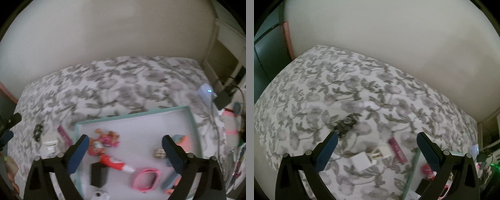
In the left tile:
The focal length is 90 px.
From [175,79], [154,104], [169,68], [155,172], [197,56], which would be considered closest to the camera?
[155,172]

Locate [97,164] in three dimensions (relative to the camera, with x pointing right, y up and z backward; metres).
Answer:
(-0.055, -0.113, -0.161)

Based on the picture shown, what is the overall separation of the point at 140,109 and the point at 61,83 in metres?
0.36

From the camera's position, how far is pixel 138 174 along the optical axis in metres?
0.16

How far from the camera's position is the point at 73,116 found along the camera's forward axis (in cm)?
25.3

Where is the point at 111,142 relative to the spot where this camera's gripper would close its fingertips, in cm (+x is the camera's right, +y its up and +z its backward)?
(-2.9, -3.6, -6.2)

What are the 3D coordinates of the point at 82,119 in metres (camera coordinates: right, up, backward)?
(-0.119, -0.031, -0.249)

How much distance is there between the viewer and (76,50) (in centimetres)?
35.7

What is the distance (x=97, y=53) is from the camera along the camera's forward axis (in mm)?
386

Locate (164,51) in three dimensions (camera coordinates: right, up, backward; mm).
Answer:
(188, 268, -361)

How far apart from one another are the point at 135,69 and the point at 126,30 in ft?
0.61

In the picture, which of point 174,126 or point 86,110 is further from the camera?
point 86,110

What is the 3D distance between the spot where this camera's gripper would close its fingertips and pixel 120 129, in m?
0.09

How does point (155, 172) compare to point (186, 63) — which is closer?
point (155, 172)

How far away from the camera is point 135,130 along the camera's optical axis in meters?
0.22

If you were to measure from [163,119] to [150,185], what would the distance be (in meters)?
0.16

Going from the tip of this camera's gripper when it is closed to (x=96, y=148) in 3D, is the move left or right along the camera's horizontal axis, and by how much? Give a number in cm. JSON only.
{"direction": "left", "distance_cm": 5.9}

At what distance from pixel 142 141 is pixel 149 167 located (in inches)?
2.43

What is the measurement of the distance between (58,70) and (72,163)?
59.3 centimetres

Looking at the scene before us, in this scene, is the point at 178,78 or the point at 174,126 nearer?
the point at 174,126

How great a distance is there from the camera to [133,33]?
0.997 ft

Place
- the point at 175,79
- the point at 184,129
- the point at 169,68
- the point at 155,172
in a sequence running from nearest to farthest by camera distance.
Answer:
the point at 155,172
the point at 184,129
the point at 175,79
the point at 169,68

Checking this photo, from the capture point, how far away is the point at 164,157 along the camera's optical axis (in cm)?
16.8

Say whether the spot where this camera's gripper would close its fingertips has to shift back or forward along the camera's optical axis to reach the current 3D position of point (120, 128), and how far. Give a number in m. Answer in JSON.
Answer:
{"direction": "forward", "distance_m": 0.094}

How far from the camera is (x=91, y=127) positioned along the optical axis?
0.23 m

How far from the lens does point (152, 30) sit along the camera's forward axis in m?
0.28

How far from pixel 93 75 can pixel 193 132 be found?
369mm
